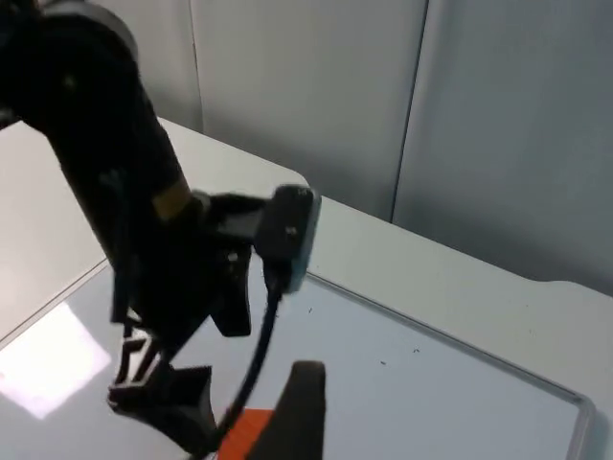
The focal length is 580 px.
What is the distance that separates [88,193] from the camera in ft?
0.91

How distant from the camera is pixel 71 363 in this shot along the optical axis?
63.6 centimetres

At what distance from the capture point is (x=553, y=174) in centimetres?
74.0

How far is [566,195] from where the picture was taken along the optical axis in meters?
0.75

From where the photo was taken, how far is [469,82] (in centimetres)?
72.7

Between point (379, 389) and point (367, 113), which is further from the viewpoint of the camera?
point (367, 113)

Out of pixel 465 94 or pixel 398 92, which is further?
pixel 398 92

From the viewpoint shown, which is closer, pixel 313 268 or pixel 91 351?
pixel 91 351

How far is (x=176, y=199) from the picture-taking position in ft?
0.98

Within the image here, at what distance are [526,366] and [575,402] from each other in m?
0.06

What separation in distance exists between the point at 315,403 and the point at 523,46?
670 mm

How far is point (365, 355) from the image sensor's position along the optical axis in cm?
65.8

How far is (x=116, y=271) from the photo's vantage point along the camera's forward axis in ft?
1.02

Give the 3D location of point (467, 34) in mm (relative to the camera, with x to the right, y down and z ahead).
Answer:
(191, -250, 694)

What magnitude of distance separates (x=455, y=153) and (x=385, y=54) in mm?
163

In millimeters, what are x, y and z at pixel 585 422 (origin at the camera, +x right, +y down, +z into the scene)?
(287, 180, 606)

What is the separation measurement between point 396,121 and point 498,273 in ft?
0.83
